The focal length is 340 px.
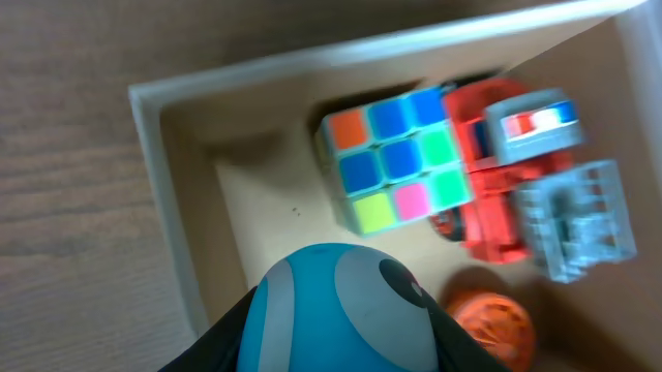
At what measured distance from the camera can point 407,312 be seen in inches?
2.71

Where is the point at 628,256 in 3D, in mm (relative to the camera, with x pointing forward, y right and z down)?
(145, 129, 31)

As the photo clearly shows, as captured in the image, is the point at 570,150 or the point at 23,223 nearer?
the point at 570,150

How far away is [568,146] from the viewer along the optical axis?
0.153m

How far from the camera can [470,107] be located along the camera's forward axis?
159mm

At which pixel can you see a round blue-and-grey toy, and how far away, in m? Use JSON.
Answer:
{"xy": [336, 304], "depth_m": 0.068}

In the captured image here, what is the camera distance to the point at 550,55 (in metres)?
0.165

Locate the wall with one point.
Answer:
(171, 218)

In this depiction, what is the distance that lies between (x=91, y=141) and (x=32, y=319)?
0.100m

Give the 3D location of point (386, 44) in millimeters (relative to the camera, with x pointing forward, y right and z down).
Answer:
(123, 19, -52)

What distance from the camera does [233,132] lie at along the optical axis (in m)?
0.179

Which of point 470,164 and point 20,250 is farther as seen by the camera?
point 20,250

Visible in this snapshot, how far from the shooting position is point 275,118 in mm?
173

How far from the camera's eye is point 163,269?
189 mm

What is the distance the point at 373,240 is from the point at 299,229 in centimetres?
4.6

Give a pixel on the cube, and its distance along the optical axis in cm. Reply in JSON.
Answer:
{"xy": [393, 159], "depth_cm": 14.9}

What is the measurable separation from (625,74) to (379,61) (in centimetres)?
10.1

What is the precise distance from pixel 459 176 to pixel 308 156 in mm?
88

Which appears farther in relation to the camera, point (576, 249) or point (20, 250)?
point (20, 250)

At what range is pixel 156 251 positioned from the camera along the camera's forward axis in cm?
18.9
